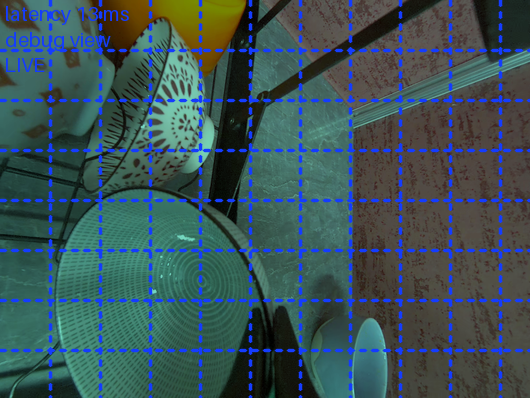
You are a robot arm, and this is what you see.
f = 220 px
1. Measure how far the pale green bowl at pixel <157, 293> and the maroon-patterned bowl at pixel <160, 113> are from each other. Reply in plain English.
Between the pale green bowl at pixel <157, 293> and the maroon-patterned bowl at pixel <160, 113>, the distance is 10.1 centimeters.
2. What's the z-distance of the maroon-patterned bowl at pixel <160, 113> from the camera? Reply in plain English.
The camera sees the maroon-patterned bowl at pixel <160, 113> at a depth of 11.1 centimeters.
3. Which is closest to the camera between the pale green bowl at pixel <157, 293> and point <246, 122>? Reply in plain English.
Out of the pale green bowl at pixel <157, 293> and point <246, 122>, closest to the camera is the pale green bowl at pixel <157, 293>.
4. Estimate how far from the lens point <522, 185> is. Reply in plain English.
The image puts point <522, 185> at a depth of 37.4 centimeters.
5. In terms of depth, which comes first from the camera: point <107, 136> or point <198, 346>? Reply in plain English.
Between point <198, 346> and point <107, 136>, the nearer to the camera turns out to be point <198, 346>.
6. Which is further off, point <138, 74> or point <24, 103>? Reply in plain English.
Of point <138, 74> and point <24, 103>, the more distant from the viewpoint is point <138, 74>.
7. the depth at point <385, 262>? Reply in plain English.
Point <385, 262> has a depth from the camera of 49.1 centimeters.
